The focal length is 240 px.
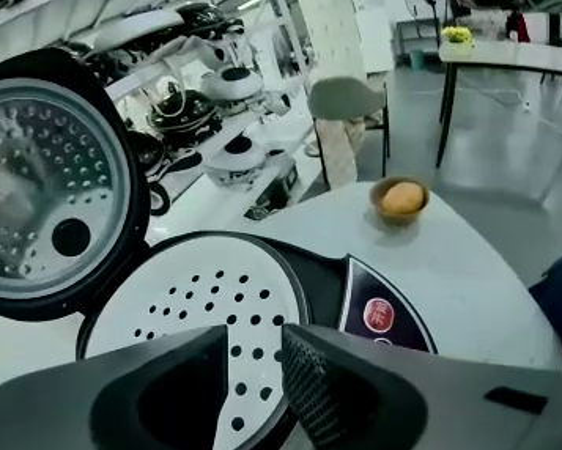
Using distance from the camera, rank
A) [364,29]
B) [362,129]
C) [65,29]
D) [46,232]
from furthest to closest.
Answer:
[364,29], [362,129], [65,29], [46,232]

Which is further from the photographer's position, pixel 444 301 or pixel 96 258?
pixel 444 301

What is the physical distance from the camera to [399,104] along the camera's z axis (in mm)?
2445

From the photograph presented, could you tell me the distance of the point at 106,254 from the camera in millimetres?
254

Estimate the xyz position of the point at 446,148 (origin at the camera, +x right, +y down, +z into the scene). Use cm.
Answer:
(136.9, -60.3, 172.4)

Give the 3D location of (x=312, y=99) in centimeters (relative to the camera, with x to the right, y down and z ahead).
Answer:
(20.5, -76.2, 134.9)

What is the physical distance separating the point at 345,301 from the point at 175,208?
1.612 metres

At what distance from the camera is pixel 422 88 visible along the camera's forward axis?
2.559m

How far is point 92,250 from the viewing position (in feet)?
0.791

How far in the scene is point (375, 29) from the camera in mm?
2949

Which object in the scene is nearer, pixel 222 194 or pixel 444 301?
pixel 444 301

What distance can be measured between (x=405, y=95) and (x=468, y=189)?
1827mm

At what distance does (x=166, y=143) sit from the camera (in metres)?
1.150

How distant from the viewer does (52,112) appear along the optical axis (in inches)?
6.31

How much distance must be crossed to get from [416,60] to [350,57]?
106.8cm

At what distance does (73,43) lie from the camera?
0.542 metres

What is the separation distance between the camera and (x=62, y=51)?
14.0cm

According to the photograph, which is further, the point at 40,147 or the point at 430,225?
the point at 430,225

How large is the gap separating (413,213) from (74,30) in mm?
1686

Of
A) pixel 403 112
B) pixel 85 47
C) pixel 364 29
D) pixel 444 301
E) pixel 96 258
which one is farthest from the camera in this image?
pixel 364 29

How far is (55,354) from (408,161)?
232.5 centimetres

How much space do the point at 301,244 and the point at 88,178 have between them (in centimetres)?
40.0

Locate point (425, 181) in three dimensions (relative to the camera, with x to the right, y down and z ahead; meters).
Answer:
(1.029, -0.293, 1.561)
